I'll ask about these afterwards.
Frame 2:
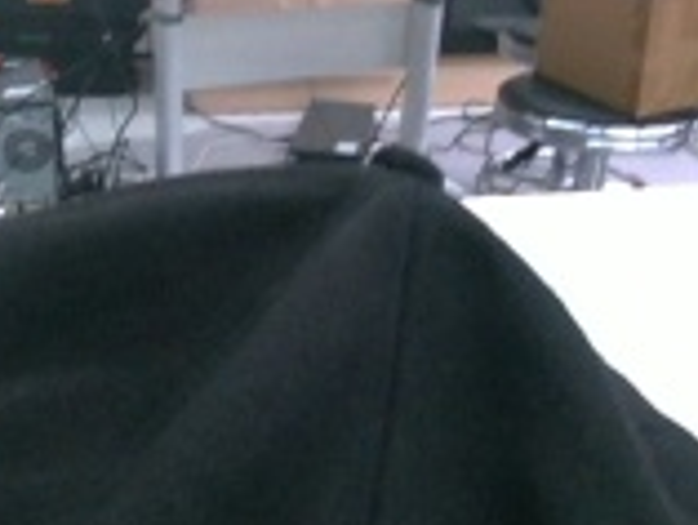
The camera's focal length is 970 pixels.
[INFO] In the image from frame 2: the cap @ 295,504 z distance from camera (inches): 7.3
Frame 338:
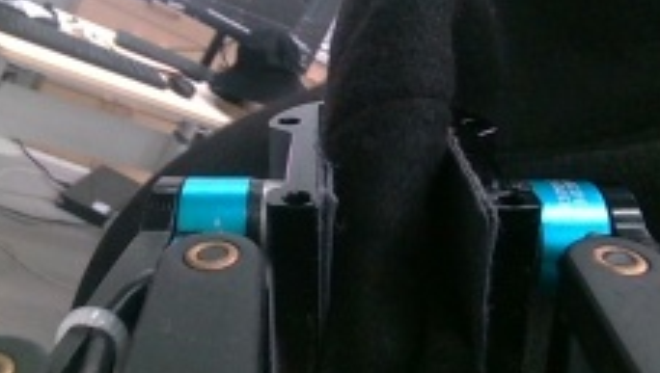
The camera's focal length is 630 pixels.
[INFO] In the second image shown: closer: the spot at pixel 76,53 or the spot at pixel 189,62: spot at pixel 76,53
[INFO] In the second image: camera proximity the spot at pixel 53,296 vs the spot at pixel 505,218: spot at pixel 505,218
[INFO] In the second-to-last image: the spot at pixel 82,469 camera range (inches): 7.4
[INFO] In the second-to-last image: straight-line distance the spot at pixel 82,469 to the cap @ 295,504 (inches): 1.7
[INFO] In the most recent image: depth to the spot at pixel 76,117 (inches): 71.9
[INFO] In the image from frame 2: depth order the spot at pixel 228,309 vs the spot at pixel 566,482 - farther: spot at pixel 228,309
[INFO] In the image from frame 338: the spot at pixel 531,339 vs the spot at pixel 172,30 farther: spot at pixel 172,30
